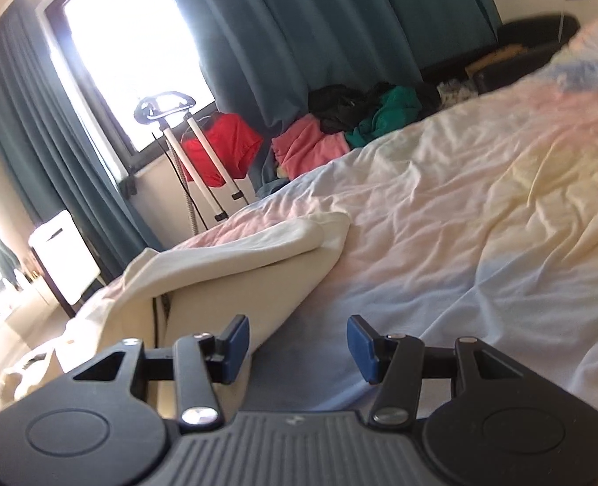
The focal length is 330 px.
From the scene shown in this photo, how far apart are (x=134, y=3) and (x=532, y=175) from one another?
6.871 ft

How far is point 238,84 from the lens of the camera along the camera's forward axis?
4.658 feet

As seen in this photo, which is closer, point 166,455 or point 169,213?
point 166,455

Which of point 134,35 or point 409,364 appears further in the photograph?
point 134,35

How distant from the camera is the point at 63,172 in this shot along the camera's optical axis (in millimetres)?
1496

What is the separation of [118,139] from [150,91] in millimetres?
342

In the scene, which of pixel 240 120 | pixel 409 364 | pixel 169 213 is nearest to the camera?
pixel 409 364

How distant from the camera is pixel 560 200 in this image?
267 mm

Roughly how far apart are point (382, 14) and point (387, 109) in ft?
2.25

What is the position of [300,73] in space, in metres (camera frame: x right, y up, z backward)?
(0.006, 0.802, -1.408)

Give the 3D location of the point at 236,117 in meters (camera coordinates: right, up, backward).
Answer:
(-0.268, 0.543, -1.319)

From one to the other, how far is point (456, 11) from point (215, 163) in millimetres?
1539

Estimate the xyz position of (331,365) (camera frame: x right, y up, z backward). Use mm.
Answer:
(26, -97, -248)

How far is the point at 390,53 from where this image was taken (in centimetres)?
138.9

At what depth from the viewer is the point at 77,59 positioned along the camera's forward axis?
4.695 ft

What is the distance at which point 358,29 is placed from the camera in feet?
4.38

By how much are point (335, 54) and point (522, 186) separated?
1.36m

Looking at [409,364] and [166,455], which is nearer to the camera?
[166,455]

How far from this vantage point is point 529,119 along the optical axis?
0.42 metres

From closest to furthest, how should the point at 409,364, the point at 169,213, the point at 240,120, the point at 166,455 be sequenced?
the point at 166,455
the point at 409,364
the point at 240,120
the point at 169,213

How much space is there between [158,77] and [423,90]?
1362mm

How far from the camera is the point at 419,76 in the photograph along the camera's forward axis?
140.2 centimetres

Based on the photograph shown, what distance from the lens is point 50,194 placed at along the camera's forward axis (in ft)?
5.10
